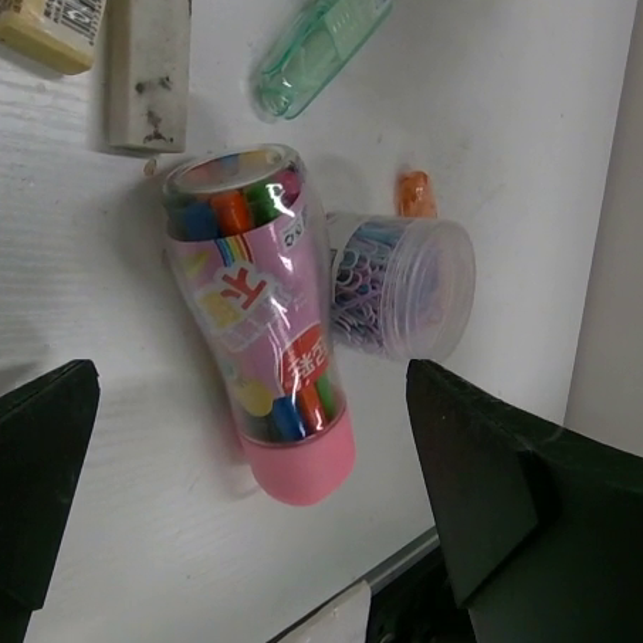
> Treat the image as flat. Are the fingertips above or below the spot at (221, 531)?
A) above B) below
A) above
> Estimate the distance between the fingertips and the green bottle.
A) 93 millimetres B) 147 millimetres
B) 147 millimetres
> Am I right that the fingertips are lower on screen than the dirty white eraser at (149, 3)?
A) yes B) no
A) yes
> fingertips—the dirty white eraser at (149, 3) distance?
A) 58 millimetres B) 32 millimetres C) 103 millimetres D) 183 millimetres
C) 103 millimetres
